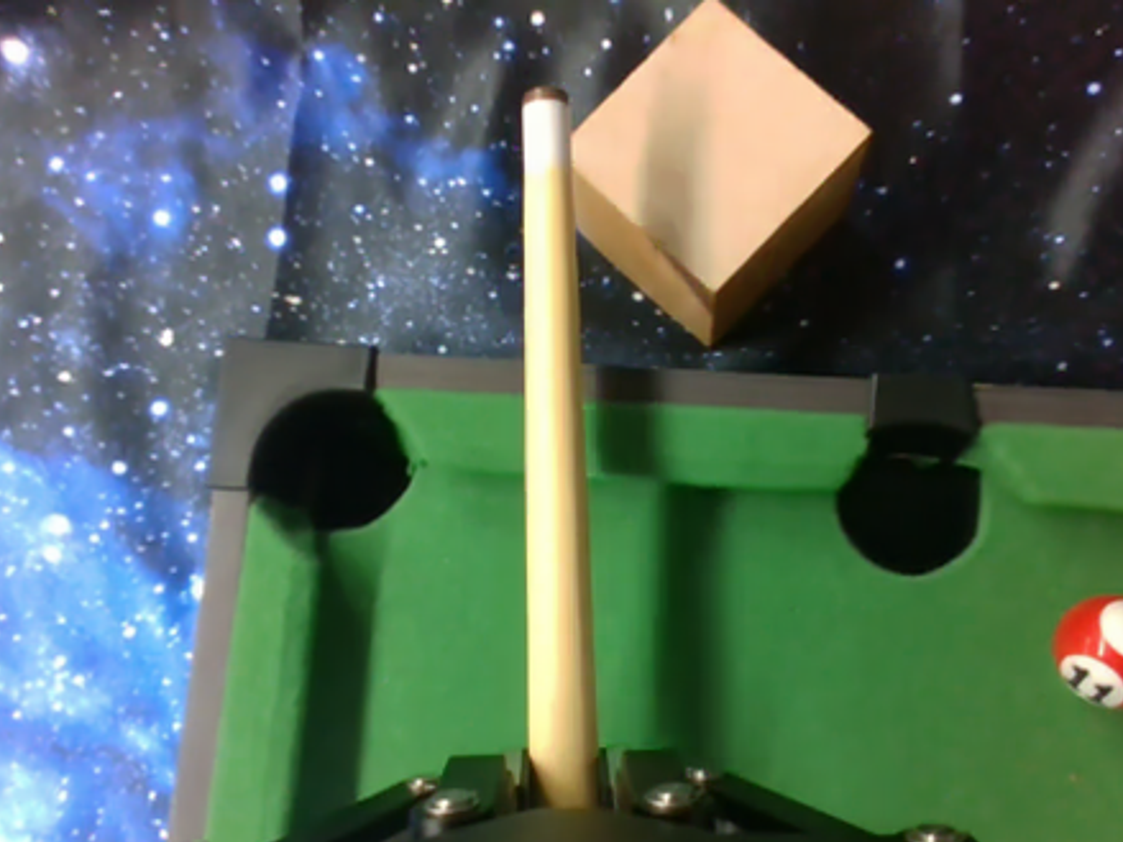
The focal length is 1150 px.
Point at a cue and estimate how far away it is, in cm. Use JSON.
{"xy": [561, 712], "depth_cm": 16.9}
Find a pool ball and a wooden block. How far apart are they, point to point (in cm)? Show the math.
Pool ball: pixel (1114, 641), depth ≈ 25.1 cm
Wooden block: pixel (720, 149), depth ≈ 29.5 cm
Offset in the image plane ≈ 14.3 cm
Depth offset = 29.5 − 25.1 = 4.4 cm
Straight-line distance = √(offset in the image plane² + depth offset²) = √(14.3² + 4.4²) = 15.0 cm
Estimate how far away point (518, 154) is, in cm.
35.9
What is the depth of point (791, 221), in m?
0.298
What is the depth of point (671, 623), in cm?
28.2
